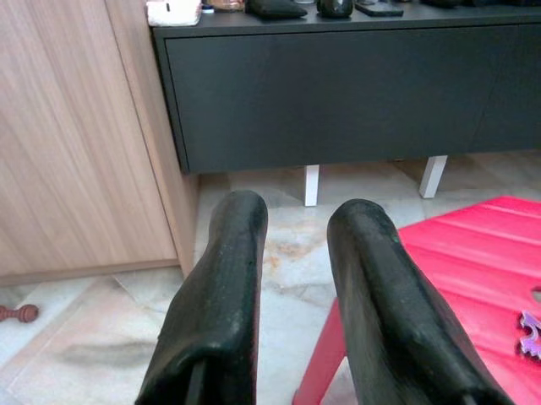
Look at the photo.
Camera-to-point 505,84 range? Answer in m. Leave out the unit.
0.813

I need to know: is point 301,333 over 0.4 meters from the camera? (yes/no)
yes

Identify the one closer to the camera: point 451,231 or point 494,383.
point 494,383

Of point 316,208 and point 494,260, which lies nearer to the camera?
point 494,260

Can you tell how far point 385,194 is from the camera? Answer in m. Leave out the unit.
1.115

